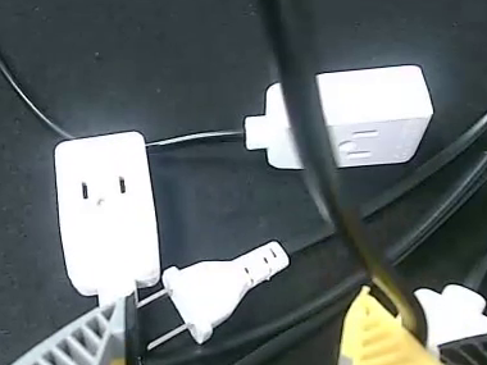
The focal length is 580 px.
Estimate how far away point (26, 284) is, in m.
0.188
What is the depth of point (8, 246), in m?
0.194
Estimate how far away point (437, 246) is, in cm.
18.7
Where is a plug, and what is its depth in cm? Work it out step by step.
Pixel: (205, 291)
Edges: (177, 310), (282, 249)
Span in pixels = sqrt((282 - 177)**2 + (310 - 249)**2) = 121 px
True span ~ 3.8 cm
Depth = focal length * true span / span in pixels = 580 * 3.8 / 121 = 18.2 cm
